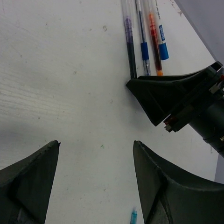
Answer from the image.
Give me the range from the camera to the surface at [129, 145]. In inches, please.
Around 12.4 inches
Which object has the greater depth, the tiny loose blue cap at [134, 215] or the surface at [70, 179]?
The tiny loose blue cap at [134, 215]
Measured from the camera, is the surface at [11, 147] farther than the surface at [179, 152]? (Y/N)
N
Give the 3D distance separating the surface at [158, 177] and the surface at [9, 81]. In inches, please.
Around 6.6 inches
